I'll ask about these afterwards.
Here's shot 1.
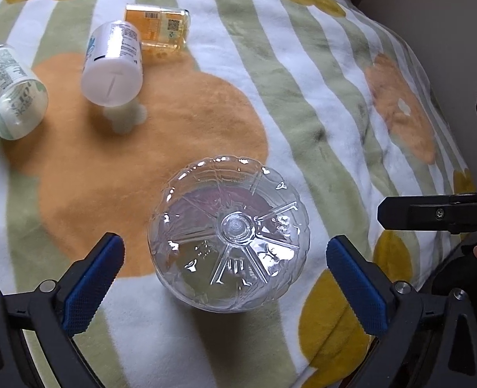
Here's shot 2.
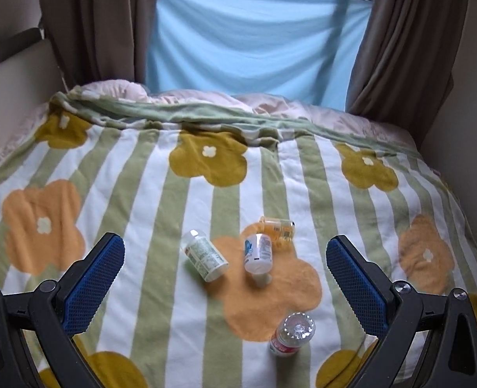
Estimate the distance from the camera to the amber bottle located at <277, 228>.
approximately 55.7 centimeters

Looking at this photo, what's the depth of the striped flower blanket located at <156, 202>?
approximately 60.6 centimeters

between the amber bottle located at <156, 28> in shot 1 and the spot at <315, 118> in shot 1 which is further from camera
the spot at <315, 118> in shot 1

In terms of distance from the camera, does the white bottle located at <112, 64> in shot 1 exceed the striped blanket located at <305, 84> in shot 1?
no

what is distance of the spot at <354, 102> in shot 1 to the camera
approximately 33.8 centimeters

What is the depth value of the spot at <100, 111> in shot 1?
approximately 19.5 centimeters

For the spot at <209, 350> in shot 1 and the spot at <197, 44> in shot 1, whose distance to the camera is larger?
the spot at <197, 44> in shot 1

